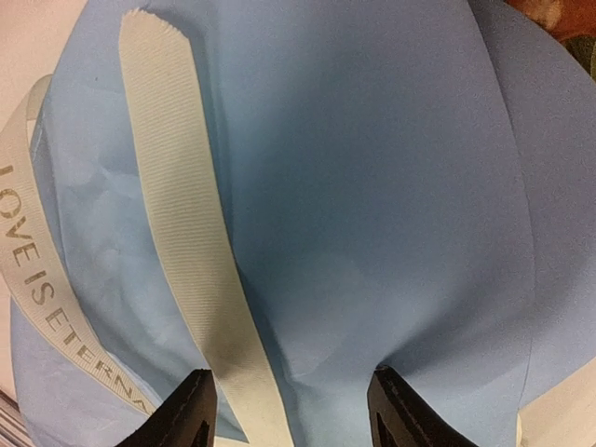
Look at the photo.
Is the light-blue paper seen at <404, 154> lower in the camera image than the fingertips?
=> no
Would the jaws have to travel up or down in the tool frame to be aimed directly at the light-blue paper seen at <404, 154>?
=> up
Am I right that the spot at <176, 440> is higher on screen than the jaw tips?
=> no
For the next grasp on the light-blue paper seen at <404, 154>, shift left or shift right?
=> right
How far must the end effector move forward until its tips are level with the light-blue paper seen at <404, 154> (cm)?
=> 0.6
